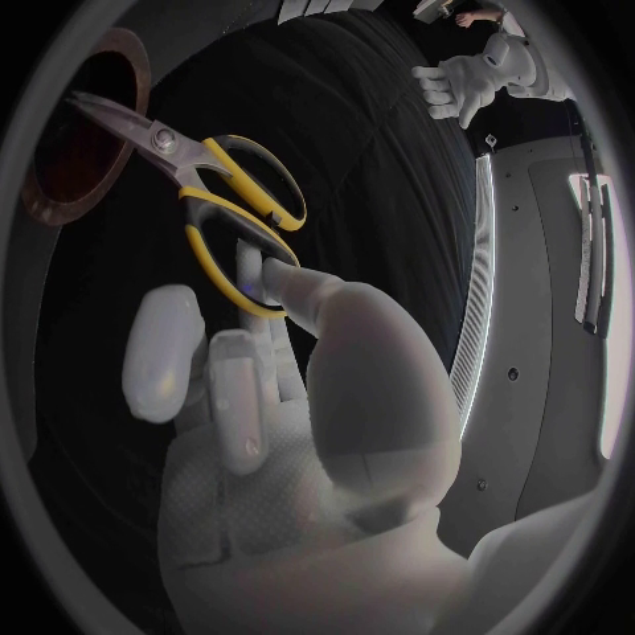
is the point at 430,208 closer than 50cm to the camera nope
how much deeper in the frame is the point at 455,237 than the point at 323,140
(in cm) 52.4cm behind.
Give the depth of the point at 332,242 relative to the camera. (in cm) About 58.9cm from the camera.
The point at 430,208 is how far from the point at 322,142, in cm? About 76.9cm.
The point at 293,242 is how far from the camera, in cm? 53.0cm, roughly.
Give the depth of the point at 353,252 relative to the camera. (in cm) Close to 63.4cm.
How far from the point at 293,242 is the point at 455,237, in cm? Straight line: 131.5cm.
